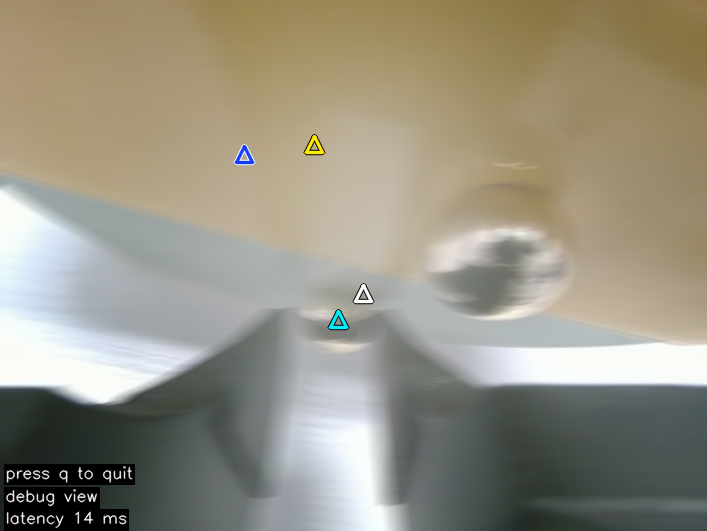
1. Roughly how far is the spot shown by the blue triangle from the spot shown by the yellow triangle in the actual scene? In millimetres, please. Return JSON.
{"result_mm": 14}
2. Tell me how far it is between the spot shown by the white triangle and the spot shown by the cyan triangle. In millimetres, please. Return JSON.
{"result_mm": 11}
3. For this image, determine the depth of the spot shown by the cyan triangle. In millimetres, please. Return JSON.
{"result_mm": 133}
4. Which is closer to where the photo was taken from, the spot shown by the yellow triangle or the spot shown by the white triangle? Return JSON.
{"result": "spot shown by the yellow triangle"}
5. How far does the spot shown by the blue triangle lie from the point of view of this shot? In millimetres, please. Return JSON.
{"result_mm": 82}
